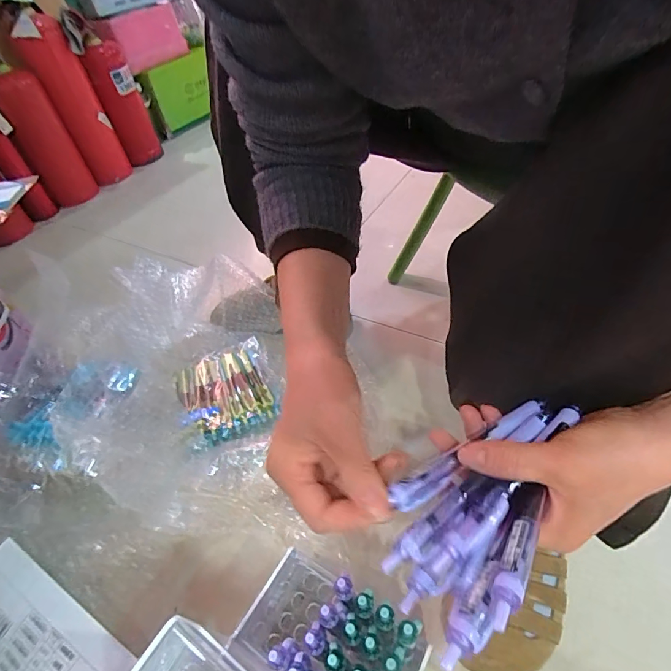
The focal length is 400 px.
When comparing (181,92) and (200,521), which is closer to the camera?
(200,521)

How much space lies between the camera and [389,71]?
23.7cm

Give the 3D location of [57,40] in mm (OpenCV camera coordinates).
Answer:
(-697, -738, 1012)

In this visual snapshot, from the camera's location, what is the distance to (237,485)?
0.470 m

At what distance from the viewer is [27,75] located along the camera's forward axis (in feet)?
3.362

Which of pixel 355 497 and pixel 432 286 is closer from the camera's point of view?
pixel 355 497

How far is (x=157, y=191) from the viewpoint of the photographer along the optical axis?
129.4 cm

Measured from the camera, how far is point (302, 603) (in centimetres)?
35.0

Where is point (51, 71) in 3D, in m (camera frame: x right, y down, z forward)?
(-0.752, -0.700, 1.071)

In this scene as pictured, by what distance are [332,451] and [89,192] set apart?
1.301 m

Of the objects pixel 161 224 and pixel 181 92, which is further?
pixel 181 92

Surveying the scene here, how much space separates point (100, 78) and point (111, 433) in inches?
49.70

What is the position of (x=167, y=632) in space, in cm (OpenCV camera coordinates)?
(-10.2, 18.0, 24.6)

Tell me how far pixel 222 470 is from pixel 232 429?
0.211ft

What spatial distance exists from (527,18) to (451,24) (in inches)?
1.34

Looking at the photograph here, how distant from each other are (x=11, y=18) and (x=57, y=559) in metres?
1.198

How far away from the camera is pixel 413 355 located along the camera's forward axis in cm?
63.7

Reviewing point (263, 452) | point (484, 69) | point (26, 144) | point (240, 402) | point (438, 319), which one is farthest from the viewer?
point (26, 144)

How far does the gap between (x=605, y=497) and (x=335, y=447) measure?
5.91 inches

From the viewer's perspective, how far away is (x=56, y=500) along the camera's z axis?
0.500m

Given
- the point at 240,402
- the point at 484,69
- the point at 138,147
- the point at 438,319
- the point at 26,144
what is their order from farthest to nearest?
1. the point at 138,147
2. the point at 26,144
3. the point at 438,319
4. the point at 240,402
5. the point at 484,69

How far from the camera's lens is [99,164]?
1.214 m

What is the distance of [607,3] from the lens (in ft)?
0.527
